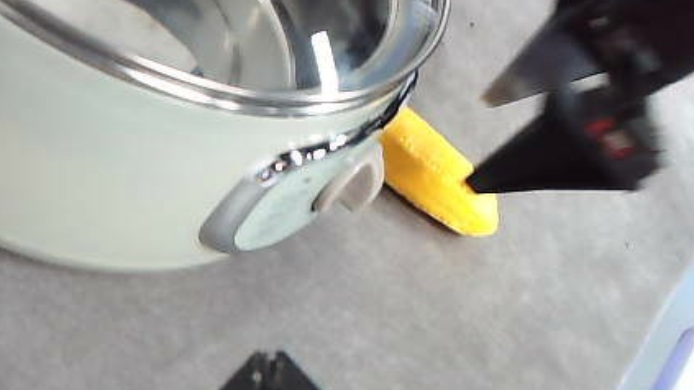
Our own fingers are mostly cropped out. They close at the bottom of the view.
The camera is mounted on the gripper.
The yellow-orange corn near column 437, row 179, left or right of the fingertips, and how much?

9.8 cm right

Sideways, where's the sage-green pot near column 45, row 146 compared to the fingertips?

7.2 cm left

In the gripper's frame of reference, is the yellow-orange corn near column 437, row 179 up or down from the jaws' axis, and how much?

5.4 cm down

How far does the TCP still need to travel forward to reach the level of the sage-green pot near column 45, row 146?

11.8 cm

